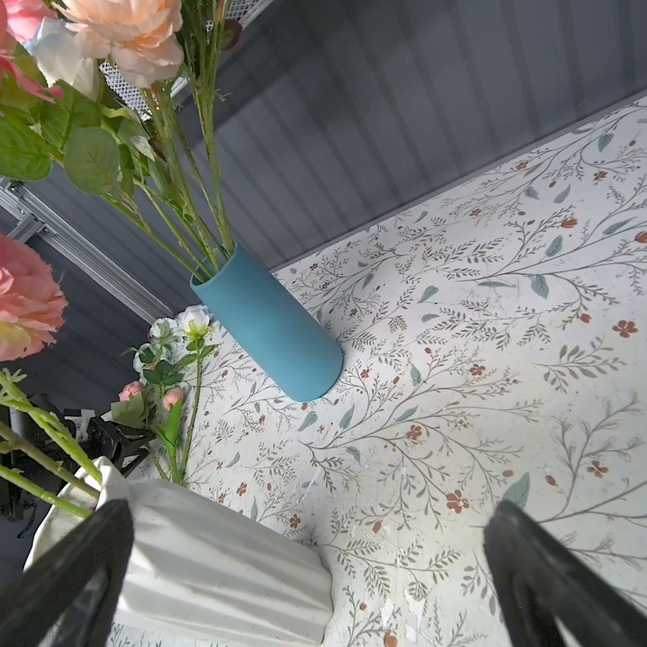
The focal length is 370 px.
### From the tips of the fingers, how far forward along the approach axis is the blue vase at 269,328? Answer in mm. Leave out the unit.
310

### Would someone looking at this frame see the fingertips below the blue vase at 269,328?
yes

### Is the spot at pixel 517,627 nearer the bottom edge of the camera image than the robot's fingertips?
yes

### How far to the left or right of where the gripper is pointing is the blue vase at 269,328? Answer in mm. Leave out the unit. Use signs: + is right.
-42

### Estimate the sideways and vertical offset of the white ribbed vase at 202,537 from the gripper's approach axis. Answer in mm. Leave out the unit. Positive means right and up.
(-70, -152)

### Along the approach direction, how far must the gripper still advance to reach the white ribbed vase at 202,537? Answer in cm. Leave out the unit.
9.7

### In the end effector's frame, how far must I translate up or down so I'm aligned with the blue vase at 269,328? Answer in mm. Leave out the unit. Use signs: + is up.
-118

